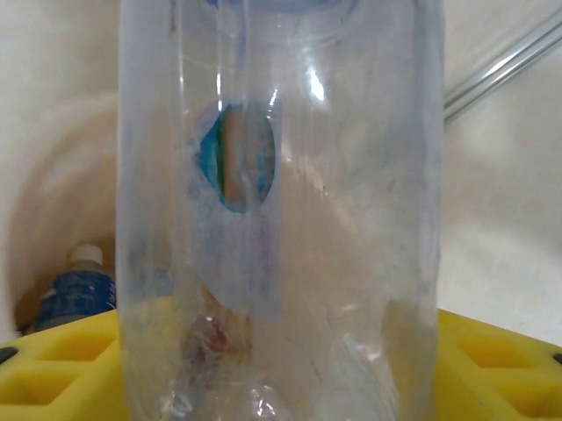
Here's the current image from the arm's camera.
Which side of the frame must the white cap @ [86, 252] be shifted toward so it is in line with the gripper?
Right
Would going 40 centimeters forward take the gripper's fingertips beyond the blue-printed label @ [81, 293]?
Yes
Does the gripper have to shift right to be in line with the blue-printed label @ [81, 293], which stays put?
No
